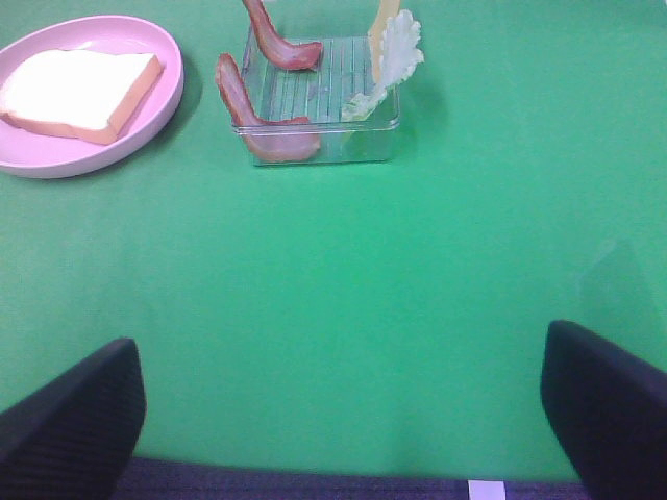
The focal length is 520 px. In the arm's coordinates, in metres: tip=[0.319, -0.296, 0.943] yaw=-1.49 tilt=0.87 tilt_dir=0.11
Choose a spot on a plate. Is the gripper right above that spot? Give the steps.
Plate: pixel (28, 155)
Where the gripper would land: (338, 460)
Gap right in the image ≈ -0.269 m
Gap up in the image ≈ 0.251 m
Image right, in the arm's axes = (cos(yaw), sin(yaw)) = (cos(-1.49), sin(-1.49)) = (0.081, -0.997)
Image up, in the arm's axes = (-sin(yaw), cos(yaw)) = (0.997, 0.081)
Move = gap right · image right + gap up · image up = -0.269 · (0.081, -0.997) + 0.251 · (0.997, 0.081) = (0.228, 0.289) m
Goal = tip + move = (0.319, -0.296) + (0.228, 0.289) = (0.547, -0.007) m
Distance to move = √(0.228² + 0.289²) = 0.368 m
Lined up (within 0.02 m)? 0.368 ≥ 0.02, so no
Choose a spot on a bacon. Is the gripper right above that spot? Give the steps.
Bacon: pixel (288, 56)
Where the gripper would land: (338, 460)
Gap right in the image ≈ -0.045 m
Gap up in the image ≈ 0.365 m
Image right, in the arm's axes = (cos(yaw), sin(yaw)) = (cos(-1.49), sin(-1.49)) = (0.081, -0.997)
Image up, in the arm's axes = (-sin(yaw), cos(yaw)) = (0.997, 0.081)
Move = gap right · image right + gap up · image up = -0.045 · (0.081, -0.997) + 0.365 · (0.997, 0.081) = (0.360, 0.074) m
Goal = tip + move = (0.319, -0.296) + (0.360, 0.074) = (0.679, -0.222) m
Distance to move = √(0.360² + 0.074²) = 0.368 m
Lined up (within 0.02 m)? 0.368 ≥ 0.02, so no
